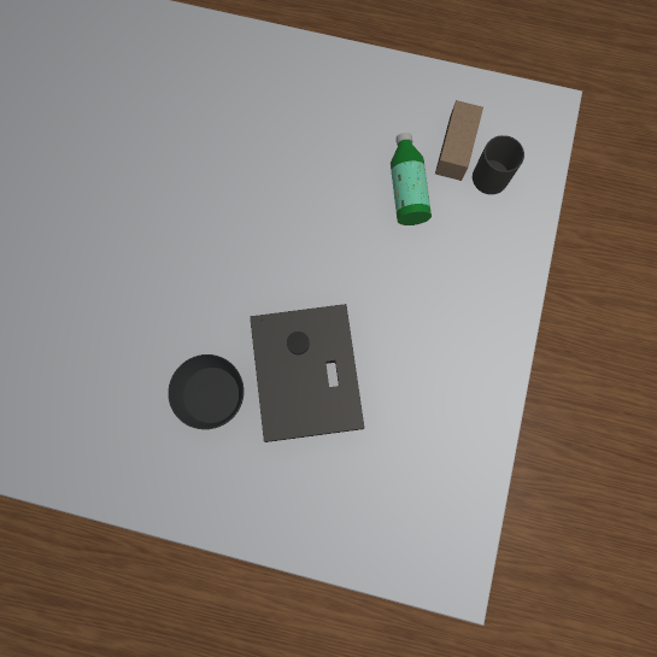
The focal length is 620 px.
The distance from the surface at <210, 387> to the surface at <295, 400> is 155 mm.
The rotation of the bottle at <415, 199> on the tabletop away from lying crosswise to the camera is 85°.
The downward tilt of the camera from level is 77°.
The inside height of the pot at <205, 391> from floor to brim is 50 mm.
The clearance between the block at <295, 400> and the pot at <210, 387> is 24 mm.
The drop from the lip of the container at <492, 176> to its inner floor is 83 mm.
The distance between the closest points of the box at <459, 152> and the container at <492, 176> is 16 mm.
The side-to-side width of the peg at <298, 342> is 39 mm.
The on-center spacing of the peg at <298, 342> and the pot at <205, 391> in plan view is 176 mm.
